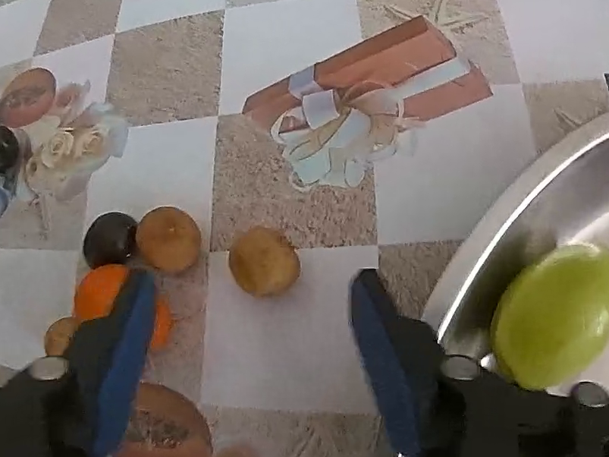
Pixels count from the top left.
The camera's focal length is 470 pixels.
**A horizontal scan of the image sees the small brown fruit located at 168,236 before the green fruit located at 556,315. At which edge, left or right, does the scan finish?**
right

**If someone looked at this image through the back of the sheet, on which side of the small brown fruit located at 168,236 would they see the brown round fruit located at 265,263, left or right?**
left

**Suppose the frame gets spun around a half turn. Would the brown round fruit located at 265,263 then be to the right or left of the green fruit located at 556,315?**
right

